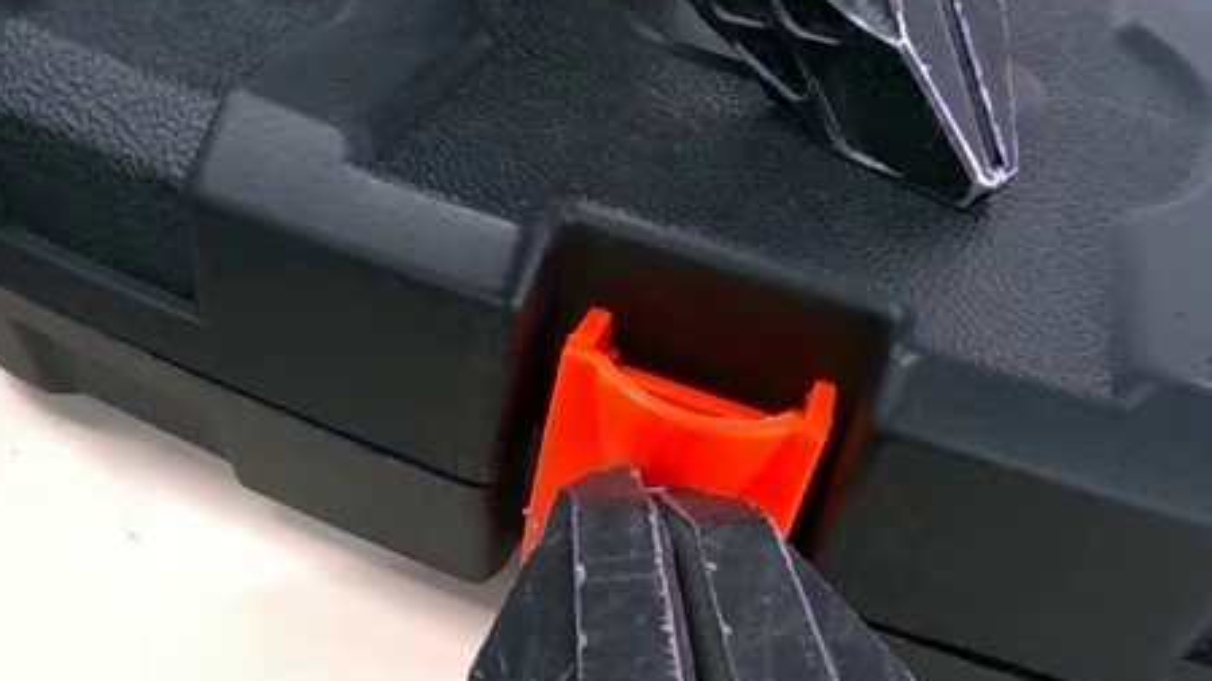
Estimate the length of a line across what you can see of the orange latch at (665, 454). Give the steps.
Real span ≈ 2.7 cm
Opposite edges: (545, 425), (804, 489)
Span in the image = √((804 − 545)² + (489 − 425)²) = 267 px
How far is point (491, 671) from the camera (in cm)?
6.9
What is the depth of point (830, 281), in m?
0.104
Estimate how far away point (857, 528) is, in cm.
10.9
